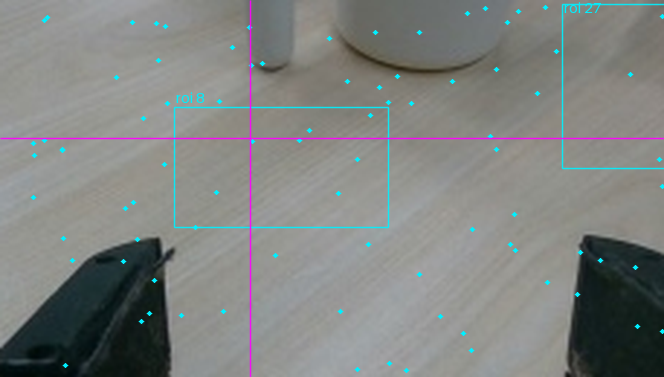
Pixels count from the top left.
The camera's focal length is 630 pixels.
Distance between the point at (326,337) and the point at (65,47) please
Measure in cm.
Roughly 17.0 centimetres
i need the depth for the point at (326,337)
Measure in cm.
Roughly 16.0 centimetres
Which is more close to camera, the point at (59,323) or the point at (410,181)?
The point at (59,323)
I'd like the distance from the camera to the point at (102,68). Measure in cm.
Roughly 24.4 centimetres
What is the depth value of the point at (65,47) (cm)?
Roughly 25.4 centimetres
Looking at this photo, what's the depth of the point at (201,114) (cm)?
Roughly 22.6 centimetres
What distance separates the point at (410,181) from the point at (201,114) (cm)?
Roughly 7.8 centimetres
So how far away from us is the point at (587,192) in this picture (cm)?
Roughly 20.5 centimetres
